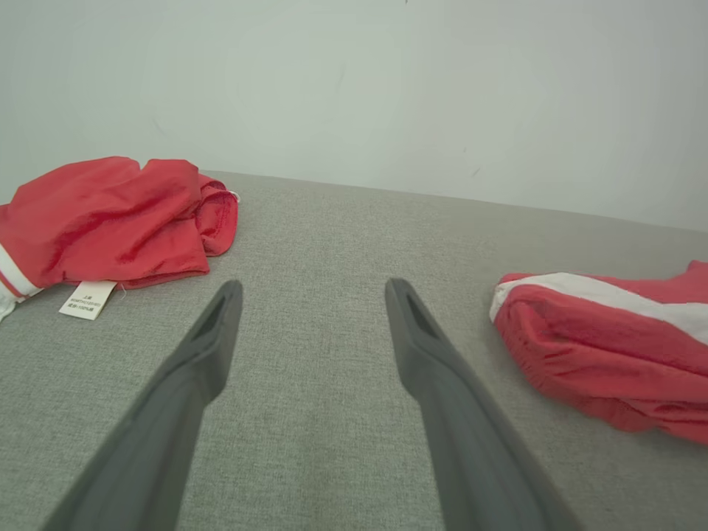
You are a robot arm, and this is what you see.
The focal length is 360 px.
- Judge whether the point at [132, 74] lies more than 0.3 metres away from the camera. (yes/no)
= Yes
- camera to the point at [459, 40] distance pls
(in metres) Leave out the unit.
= 0.576
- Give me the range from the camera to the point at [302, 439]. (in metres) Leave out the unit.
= 0.186
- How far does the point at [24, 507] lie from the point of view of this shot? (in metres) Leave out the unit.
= 0.137
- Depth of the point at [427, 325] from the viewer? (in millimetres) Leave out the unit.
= 91
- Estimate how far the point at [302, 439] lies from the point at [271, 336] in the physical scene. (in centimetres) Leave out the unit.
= 7.0
